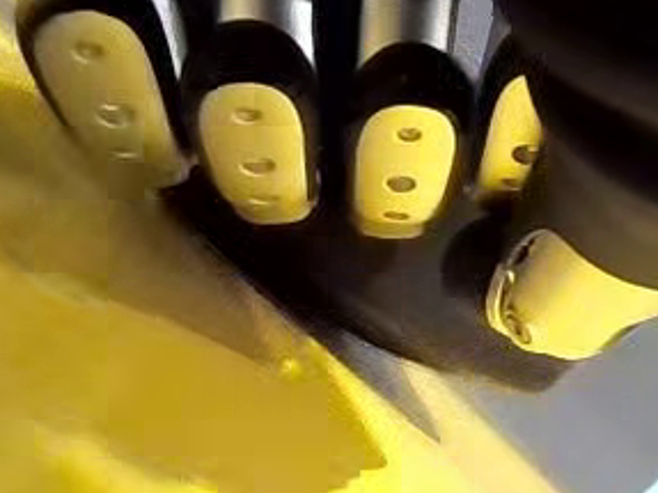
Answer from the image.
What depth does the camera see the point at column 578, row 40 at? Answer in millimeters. 61 millimeters
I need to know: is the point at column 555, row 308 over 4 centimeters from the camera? yes
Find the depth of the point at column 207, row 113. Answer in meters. 0.087 meters
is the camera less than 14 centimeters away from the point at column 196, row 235 yes
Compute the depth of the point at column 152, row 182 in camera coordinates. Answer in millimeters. 100 millimeters
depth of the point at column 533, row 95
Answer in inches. 3.0 inches
